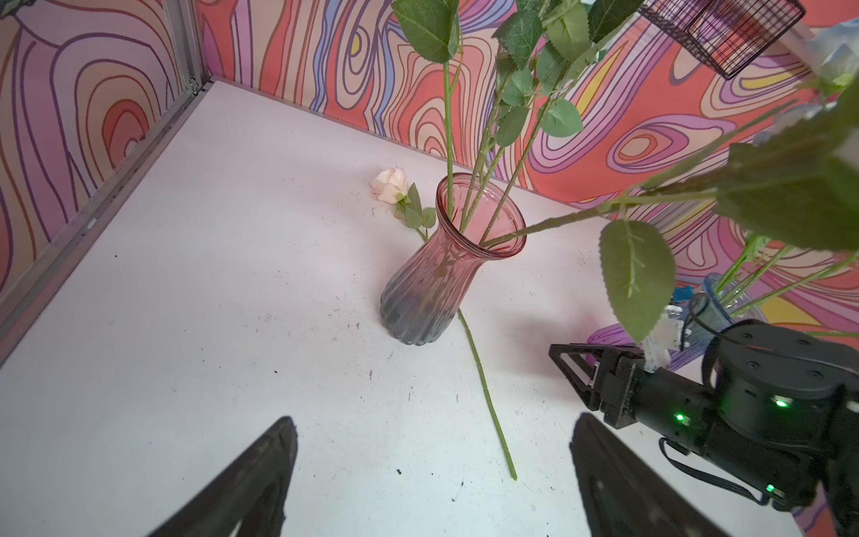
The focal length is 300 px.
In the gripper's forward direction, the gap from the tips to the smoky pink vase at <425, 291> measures 232 millimetres.
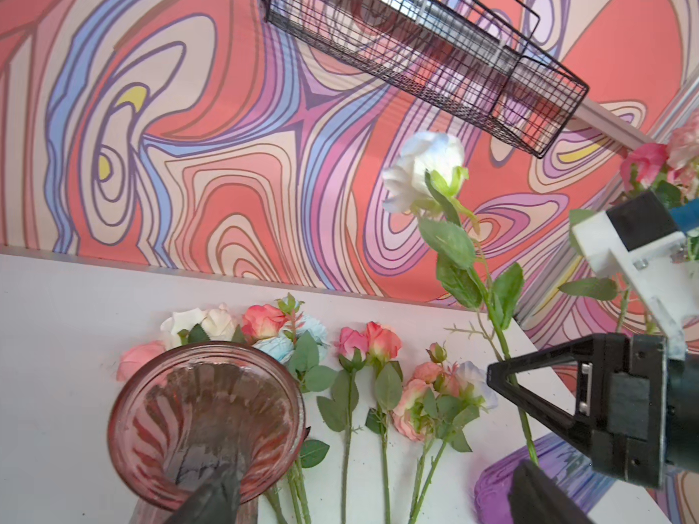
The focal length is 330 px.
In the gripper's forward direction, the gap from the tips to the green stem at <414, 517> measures 167 millimetres.
